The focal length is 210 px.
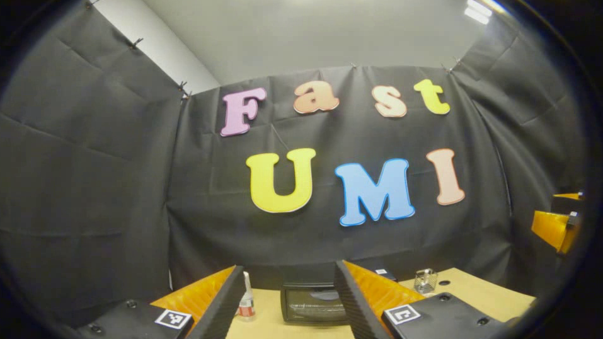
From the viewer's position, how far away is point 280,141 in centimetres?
103.7

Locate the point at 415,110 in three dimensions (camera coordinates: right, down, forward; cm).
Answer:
(67.6, -39.4, 100.5)

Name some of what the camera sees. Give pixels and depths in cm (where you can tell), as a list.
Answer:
- small bottle [246,299]
- metal holder [425,280]: 57.8 cm
- black electric oven [314,303]: 50.7 cm

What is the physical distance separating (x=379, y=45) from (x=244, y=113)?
193.4 centimetres

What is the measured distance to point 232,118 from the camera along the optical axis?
1.14 metres

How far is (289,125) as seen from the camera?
106.0 cm

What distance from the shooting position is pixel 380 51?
190.8 cm

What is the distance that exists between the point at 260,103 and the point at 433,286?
1.40 metres

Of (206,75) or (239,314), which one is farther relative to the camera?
(206,75)

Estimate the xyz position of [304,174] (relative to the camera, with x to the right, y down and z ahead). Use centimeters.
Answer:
(1.5, 2.9, 95.2)

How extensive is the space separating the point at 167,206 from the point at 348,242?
101.5 cm

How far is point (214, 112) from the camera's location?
46.22 inches

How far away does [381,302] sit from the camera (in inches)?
3.17

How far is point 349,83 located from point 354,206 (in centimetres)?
80.9

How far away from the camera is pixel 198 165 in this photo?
1.05 meters

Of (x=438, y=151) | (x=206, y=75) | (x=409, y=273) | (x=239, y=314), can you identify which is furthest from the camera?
(x=206, y=75)

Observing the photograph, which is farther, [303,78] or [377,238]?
[303,78]

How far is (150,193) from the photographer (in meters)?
0.84
